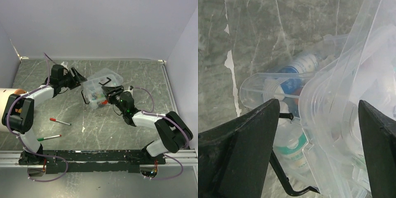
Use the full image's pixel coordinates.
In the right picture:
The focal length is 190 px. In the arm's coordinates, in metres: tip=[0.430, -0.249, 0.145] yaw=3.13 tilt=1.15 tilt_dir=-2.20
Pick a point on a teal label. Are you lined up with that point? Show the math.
Teal label: pixel (292, 145)
Going straight down, the gripper lands at: (313, 103)
Error right in the image ≈ 0.045 m (measured parallel to the ground, though from here the point appears left of the landing spot)
Error up in the image ≈ -0.065 m
Image right, in the arm's axes = (cos(yaw), sin(yaw)) = (cos(3.13), sin(3.13)) = (-1.000, 0.012)
Image up, in the arm's axes = (-sin(yaw), cos(yaw)) = (-0.012, -1.000)
Move = error right * image right + error up * image up = 0.045 * (-1.000, 0.012) + (-0.065) * (-0.012, -1.000) = (-0.044, 0.066) m
Goal = tip + move = (0.430, -0.249) + (-0.044, 0.066) = (0.386, -0.183) m
Length of the move = sqrt((-0.044)^2 + 0.066^2) = 0.079 m
Lined up (within 0.02 m)? 0.079 >= 0.02, so no
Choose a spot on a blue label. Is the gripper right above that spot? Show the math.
Blue label: pixel (294, 66)
Going straight down, the gripper lands at: (313, 103)
Error right in the image ≈ 0.064 m (measured parallel to the ground, though from here the point appears left of the landing spot)
Error up in the image ≈ 0.035 m
Image right, in the arm's axes = (cos(yaw), sin(yaw)) = (cos(3.13), sin(3.13)) = (-1.000, 0.012)
Image up, in the arm's axes = (-sin(yaw), cos(yaw)) = (-0.012, -1.000)
Move = error right * image right + error up * image up = 0.064 * (-1.000, 0.012) + 0.035 * (-0.012, -1.000) = (-0.064, -0.034) m
Goal = tip + move = (0.430, -0.249) + (-0.064, -0.034) = (0.366, -0.283) m
Length of the move = sqrt((-0.064)^2 + (-0.034)^2) = 0.072 m
Lined up (within 0.02 m)? 0.072 >= 0.02, so no
